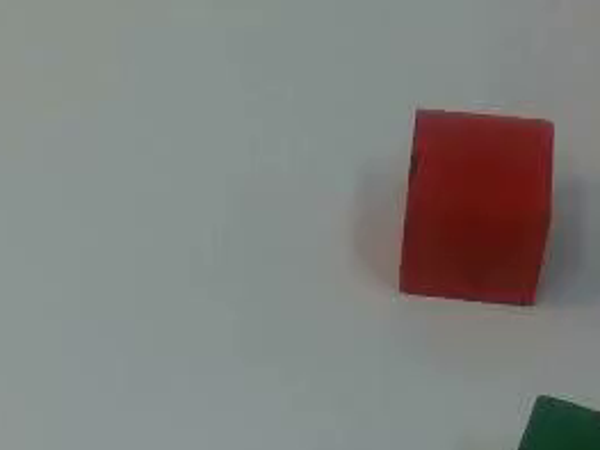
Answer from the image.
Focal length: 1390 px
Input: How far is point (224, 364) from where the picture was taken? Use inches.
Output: 19.5
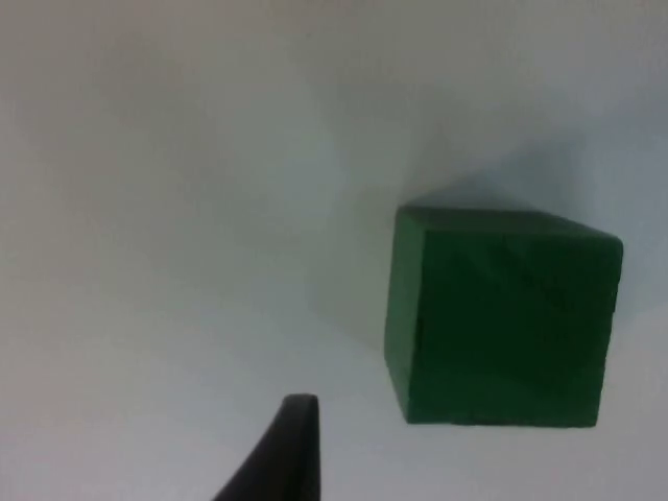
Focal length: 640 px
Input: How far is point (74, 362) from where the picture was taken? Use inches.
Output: 8.1
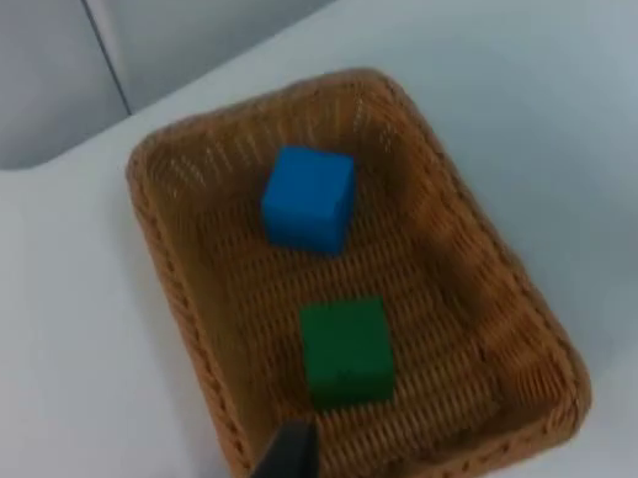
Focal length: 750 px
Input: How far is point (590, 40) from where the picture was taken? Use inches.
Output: 24.8
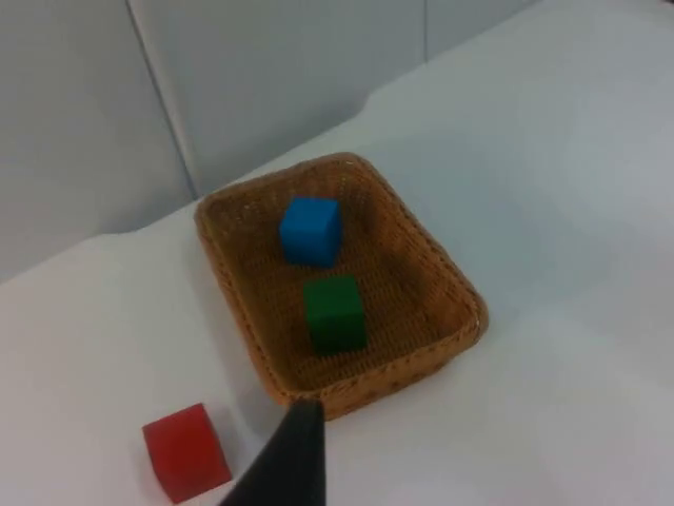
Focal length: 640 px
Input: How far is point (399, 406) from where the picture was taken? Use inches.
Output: 21.9
